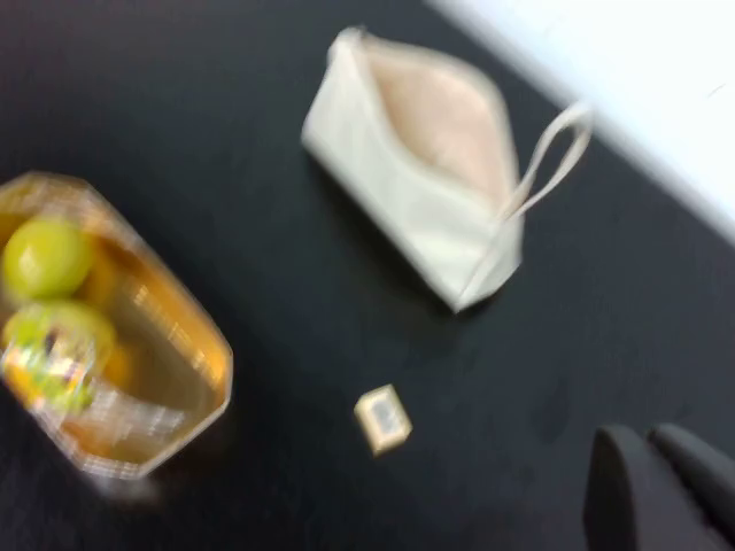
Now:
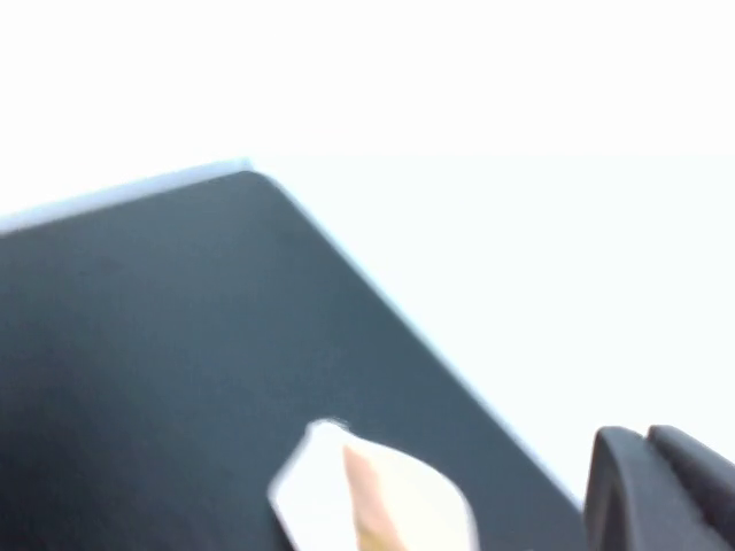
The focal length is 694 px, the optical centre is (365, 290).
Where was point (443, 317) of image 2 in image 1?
out of view
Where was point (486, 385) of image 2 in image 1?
[505, 22]
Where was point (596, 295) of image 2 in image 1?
out of view
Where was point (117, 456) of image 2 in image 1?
[131, 86]
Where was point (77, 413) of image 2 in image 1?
[84, 49]
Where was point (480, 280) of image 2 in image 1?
out of view
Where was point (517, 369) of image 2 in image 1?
out of view
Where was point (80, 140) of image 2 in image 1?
out of view
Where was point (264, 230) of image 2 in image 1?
out of view
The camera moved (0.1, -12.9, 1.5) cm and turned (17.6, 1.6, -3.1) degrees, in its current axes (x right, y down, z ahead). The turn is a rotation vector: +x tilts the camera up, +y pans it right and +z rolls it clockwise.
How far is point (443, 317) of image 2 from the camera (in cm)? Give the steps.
In image 1: out of view, so can't triangulate
Estimated depth ≈ 72.7 cm
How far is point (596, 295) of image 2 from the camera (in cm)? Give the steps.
In image 1: out of view, so can't triangulate
Estimated depth ≈ 57.5 cm
